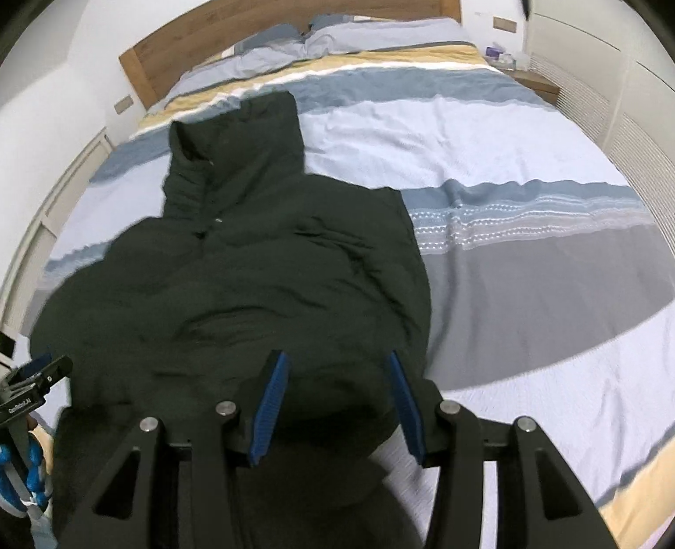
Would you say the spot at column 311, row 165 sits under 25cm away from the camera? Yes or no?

no

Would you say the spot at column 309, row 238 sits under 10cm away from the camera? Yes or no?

no

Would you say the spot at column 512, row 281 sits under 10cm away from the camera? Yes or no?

no

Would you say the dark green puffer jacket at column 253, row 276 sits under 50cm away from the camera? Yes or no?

yes

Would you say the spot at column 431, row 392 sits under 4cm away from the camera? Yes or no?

no

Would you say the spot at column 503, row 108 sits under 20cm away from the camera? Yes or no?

no

